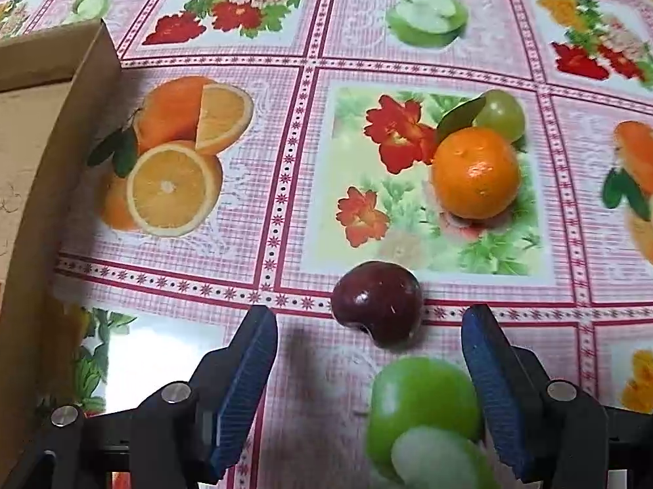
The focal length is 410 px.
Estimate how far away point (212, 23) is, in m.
0.209
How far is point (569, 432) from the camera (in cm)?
6.1
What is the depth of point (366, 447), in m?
0.117
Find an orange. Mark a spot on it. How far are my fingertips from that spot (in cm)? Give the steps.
Where the fingertips would meet: at (367, 313), depth ≈ 13.1 cm
Orange: at (473, 164), depth ≈ 13.7 cm
Forward = object depth - fingertip depth = 13.7 - 13.1 = 0.6 cm
Right of the fingertips ≈ 3.7 cm
Down from the fingertips ≈ -5.0 cm
Distance = √(forward² + right² + down²) = √(0.6² + 3.7² + (-5.0)²) = 6.2 cm
